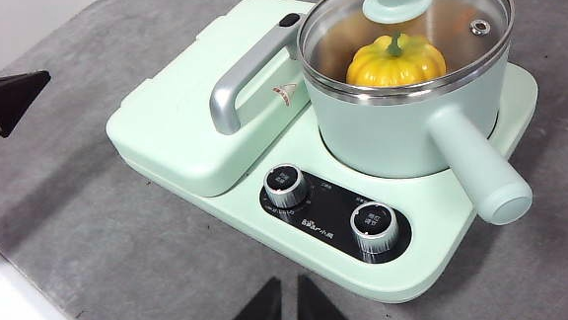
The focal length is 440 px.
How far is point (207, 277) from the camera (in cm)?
41.3
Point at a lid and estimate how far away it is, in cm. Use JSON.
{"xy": [466, 18], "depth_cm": 33.7}
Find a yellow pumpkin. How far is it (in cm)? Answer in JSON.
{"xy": [398, 60], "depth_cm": 36.6}
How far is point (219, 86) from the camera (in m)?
0.376
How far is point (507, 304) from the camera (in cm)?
33.1
